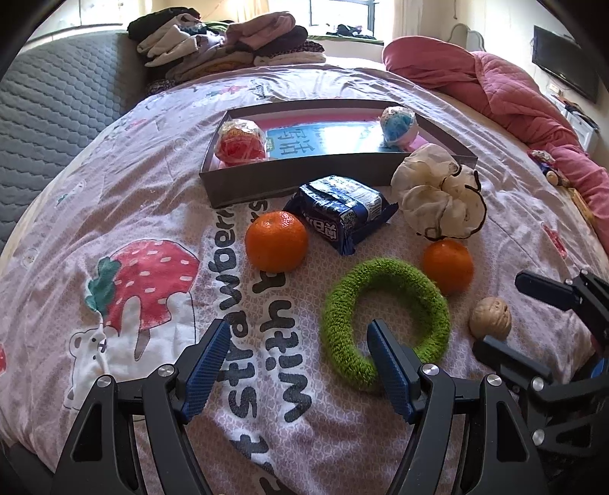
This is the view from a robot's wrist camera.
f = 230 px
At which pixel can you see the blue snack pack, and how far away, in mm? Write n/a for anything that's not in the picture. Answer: (341, 211), 142 millimeters
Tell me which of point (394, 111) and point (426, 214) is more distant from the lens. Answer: point (394, 111)
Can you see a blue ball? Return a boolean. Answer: true
